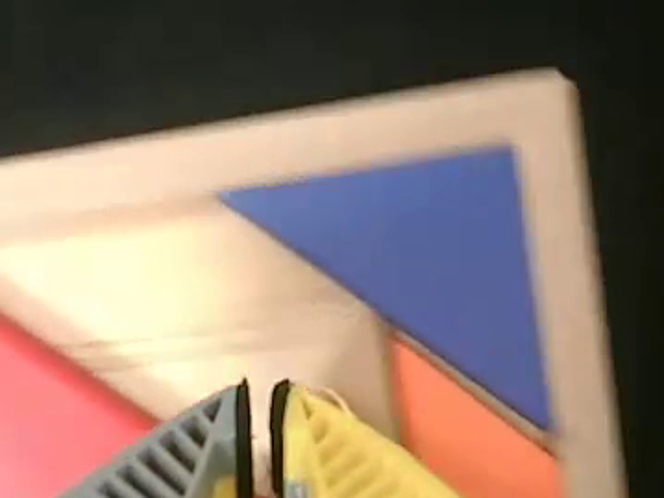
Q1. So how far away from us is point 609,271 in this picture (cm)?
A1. About 15.0 cm.

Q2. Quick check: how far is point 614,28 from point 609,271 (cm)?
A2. I'd say 4.1 cm.

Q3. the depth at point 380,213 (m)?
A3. I'd say 0.140 m.

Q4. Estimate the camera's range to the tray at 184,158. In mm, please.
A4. Approximately 135 mm.

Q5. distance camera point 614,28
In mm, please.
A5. Around 147 mm.

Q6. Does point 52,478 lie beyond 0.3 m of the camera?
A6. No

